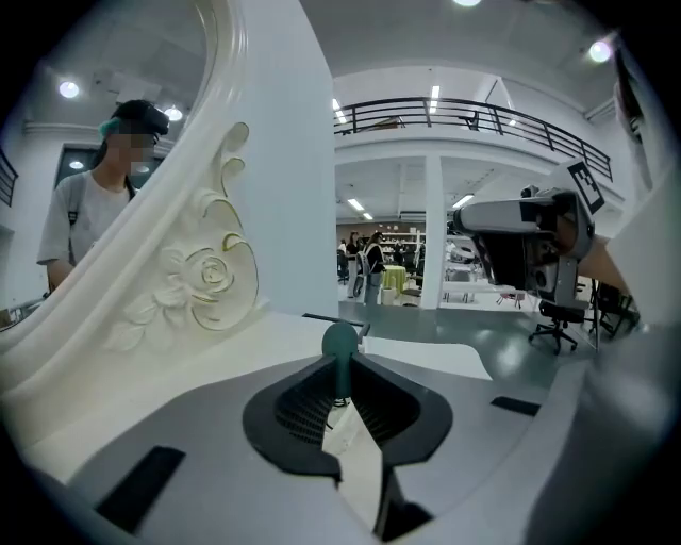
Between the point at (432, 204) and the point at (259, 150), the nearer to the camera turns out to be the point at (259, 150).
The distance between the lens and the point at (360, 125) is 228.5 cm.
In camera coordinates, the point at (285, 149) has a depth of 33.9 cm.
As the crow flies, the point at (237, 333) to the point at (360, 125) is 351.4 cm.
